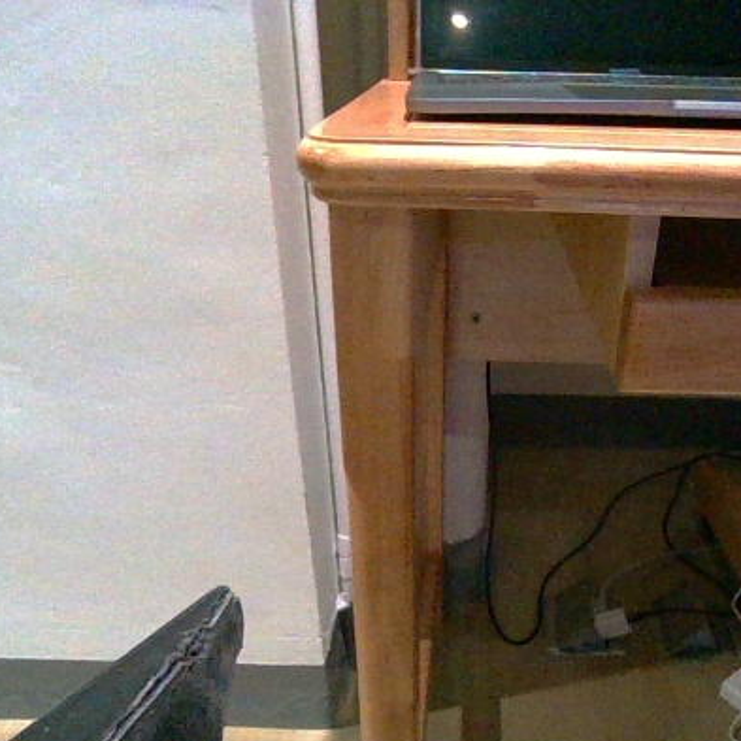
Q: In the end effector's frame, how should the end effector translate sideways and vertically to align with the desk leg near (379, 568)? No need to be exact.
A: 6 cm to the left, 20 cm down
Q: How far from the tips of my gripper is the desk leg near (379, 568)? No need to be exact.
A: roughly 35 cm
